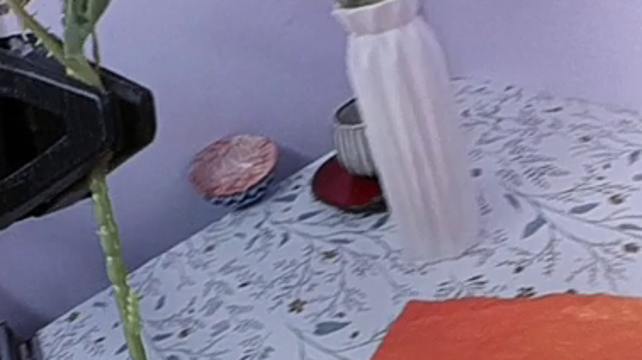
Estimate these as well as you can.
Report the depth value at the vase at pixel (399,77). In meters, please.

0.429

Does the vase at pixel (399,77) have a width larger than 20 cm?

No.

